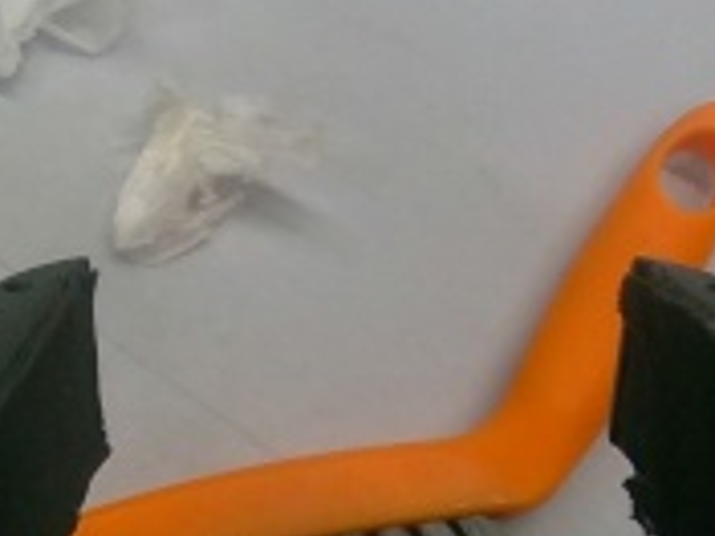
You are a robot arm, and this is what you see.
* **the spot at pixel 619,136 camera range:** 229 mm
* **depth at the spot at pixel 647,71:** 238 mm
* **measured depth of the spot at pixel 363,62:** 232 mm
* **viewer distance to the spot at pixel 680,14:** 247 mm
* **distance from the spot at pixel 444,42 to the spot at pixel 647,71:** 53 mm
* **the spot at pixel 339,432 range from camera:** 190 mm
